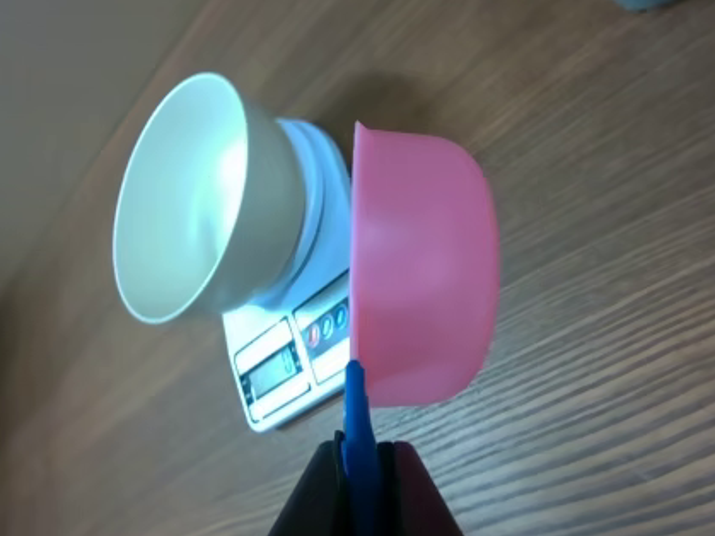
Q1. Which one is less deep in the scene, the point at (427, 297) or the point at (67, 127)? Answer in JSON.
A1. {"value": "point at (427, 297)"}

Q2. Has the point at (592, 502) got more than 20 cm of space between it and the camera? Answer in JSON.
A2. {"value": true}

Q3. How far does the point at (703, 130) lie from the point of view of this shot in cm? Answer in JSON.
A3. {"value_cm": 24.4}

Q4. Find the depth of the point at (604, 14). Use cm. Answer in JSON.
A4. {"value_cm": 28.6}

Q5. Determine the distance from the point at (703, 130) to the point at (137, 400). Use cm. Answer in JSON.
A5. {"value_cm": 53.2}

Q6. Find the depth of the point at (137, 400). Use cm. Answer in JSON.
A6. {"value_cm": 56.3}

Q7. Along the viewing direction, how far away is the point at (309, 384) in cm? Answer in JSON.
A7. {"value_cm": 36.9}

